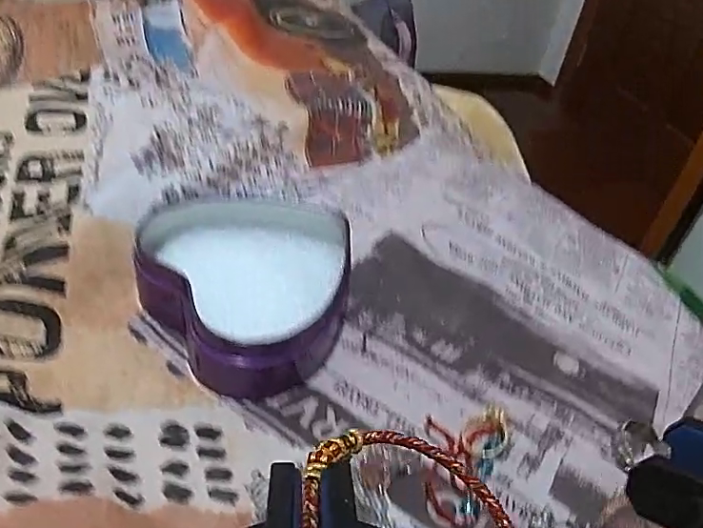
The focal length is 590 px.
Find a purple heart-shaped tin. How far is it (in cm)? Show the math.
Location: (246, 276)
Endpoints: (139, 298), (347, 298)
Span in pixels = 347 - 139 = 208 px
Physical span ≈ 9.3 cm
Depth = focal length × physical span / span in pixels = 590 × 9.3 / 208 = 26.4 cm
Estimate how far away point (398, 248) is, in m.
0.314
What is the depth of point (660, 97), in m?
1.590
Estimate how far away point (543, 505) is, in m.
0.211
